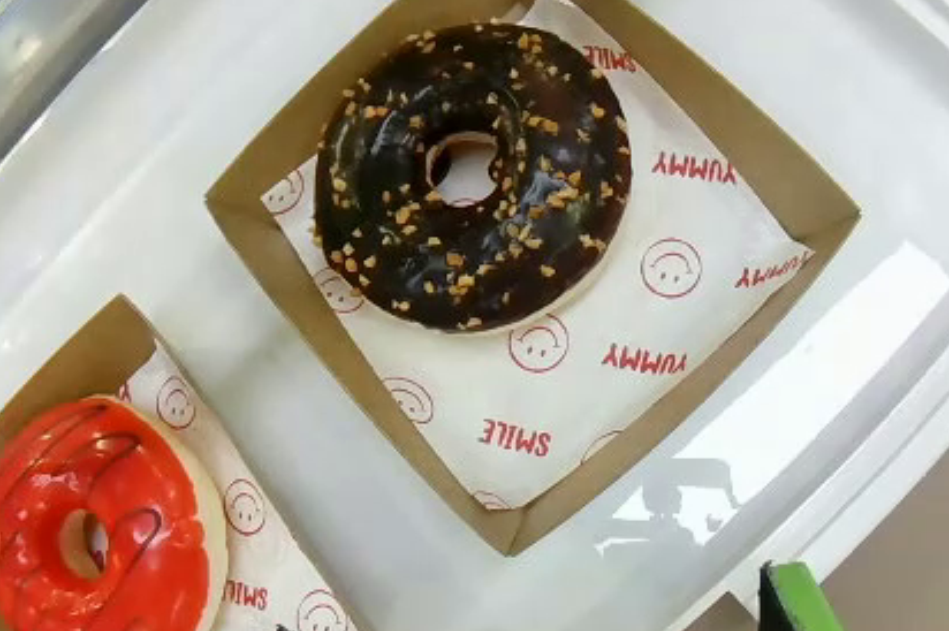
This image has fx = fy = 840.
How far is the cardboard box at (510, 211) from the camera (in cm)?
25.2
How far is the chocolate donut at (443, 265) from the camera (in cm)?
24.7
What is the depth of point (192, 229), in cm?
27.8
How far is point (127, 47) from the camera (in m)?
0.29
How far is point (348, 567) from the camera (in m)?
0.25
